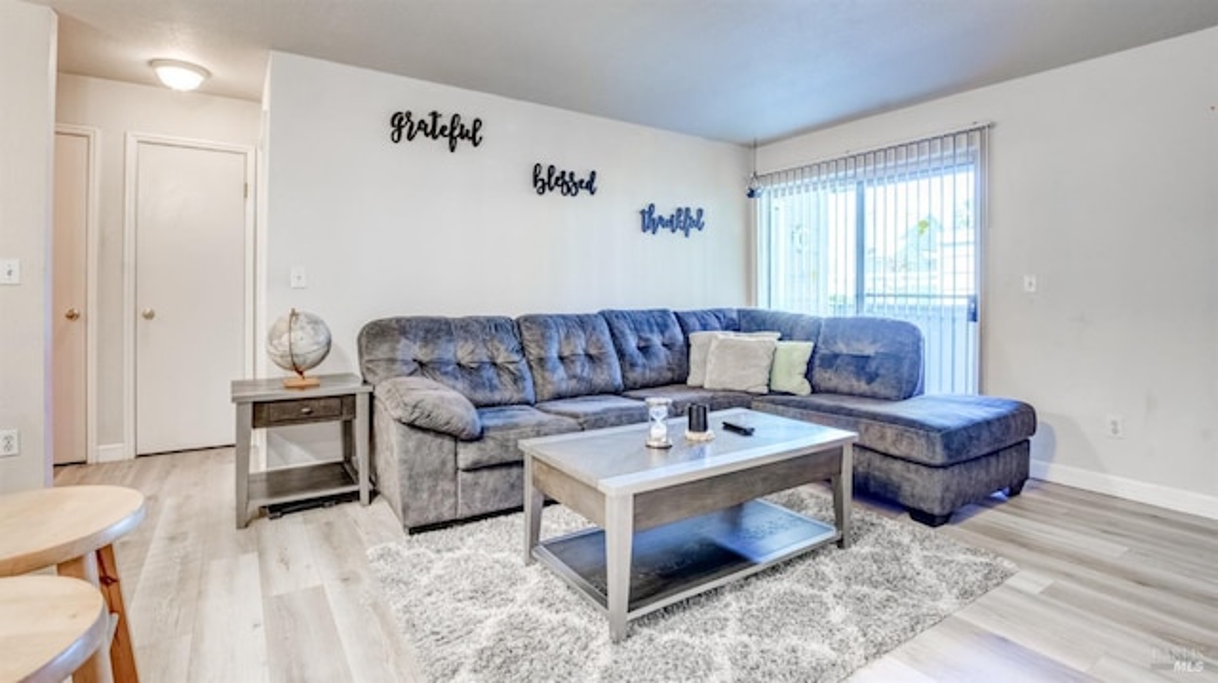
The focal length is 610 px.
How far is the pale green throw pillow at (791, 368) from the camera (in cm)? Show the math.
Edge pixels: (792, 340), (792, 395)
Actual size: about 35.3 cm
Size in the image = 395 - 340 = 55 px
Distance from the camera = focal length * actual size / size in the image = 610 * 35.3 / 55 = 391.5 cm
